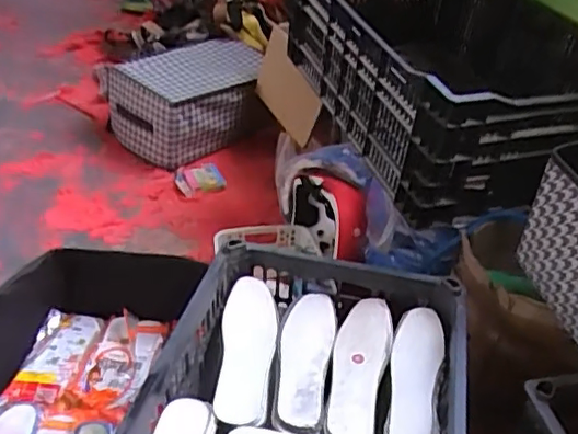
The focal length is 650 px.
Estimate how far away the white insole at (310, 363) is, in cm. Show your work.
Edge pixels: (315, 293), (292, 431)
Real span: about 17.9 cm
Apparent span = sqrt((315 - 292)^2 + (431 - 293)^2) = 140 px
Distance = focal length * real span / apparent span = 650 * 17.9 / 140 = 83.1 cm
